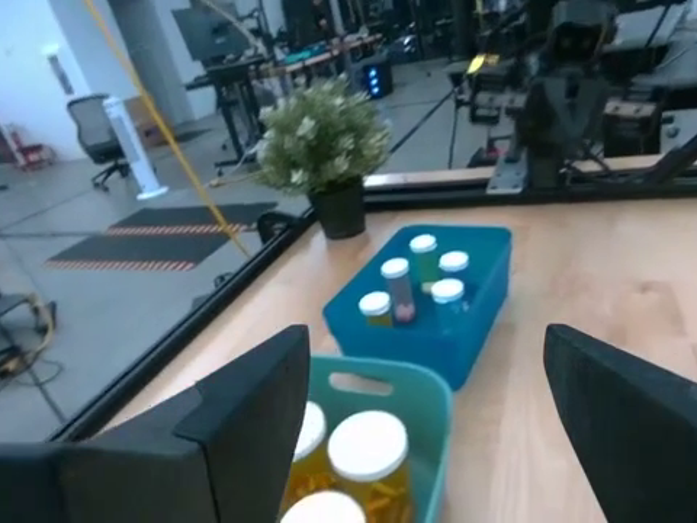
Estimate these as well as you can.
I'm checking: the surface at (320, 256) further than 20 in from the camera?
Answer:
Yep
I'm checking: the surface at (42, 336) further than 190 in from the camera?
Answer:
Nope
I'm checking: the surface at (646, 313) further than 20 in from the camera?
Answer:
Nope
